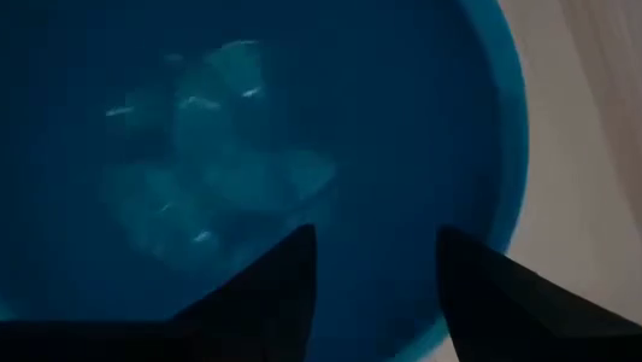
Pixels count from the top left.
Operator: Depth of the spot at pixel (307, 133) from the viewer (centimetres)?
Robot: 15.5 cm.
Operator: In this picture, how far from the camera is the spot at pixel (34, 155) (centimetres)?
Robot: 14.0 cm.
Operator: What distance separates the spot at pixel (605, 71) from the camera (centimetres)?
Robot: 14.9 cm.
